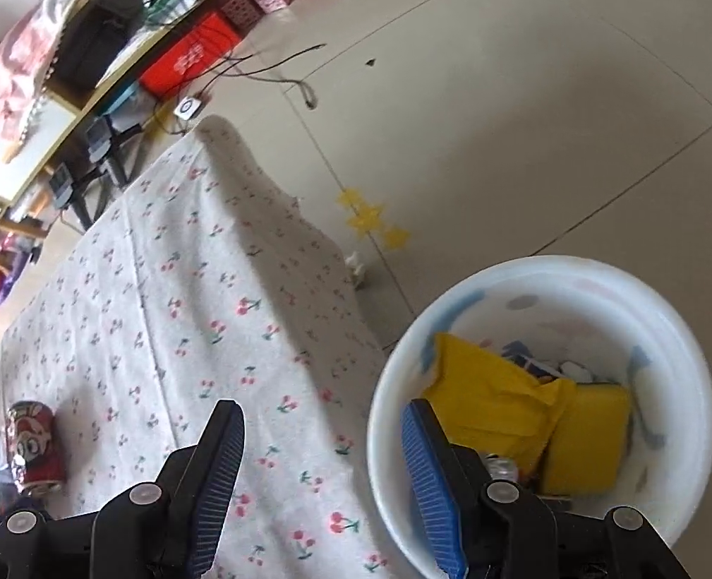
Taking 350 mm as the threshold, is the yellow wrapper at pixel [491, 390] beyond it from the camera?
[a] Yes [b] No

[b]

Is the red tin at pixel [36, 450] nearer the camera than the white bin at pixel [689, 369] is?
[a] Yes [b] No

[b]

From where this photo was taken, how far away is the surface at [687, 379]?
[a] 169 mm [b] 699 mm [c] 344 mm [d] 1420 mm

[a]

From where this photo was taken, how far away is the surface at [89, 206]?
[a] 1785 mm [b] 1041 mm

[b]

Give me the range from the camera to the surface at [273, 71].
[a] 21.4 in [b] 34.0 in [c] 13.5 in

[b]

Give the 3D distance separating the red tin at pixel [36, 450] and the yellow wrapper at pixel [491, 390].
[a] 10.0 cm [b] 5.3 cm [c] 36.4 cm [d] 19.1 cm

[c]

